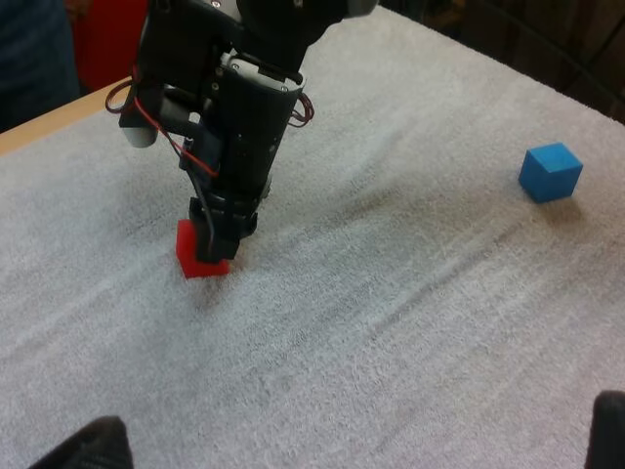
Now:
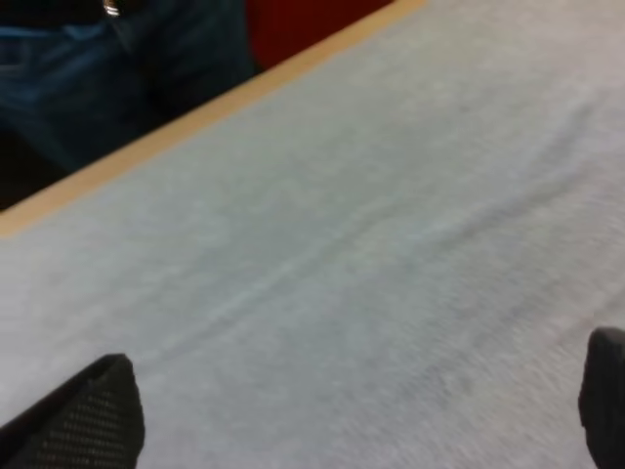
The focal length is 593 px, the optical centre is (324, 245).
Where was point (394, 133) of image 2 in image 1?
hidden
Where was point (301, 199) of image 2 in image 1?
[116, 178]
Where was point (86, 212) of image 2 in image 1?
out of view
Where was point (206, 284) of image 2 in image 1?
[9, 268]
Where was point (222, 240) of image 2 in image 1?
[27, 222]
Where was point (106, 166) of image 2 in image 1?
out of view
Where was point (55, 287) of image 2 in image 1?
out of view
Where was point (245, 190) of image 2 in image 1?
[54, 169]
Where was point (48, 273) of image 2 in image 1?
out of view
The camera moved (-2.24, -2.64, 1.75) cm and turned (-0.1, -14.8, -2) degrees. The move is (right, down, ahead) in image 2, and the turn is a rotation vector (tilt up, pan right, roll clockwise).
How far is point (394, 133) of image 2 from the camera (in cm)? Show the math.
Same point in image 1: hidden, so can't triangulate
Depth by eye ≈ 69.3 cm
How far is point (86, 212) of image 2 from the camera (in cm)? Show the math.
Same point in image 1: out of view, so can't triangulate
Depth by eye ≈ 69.2 cm
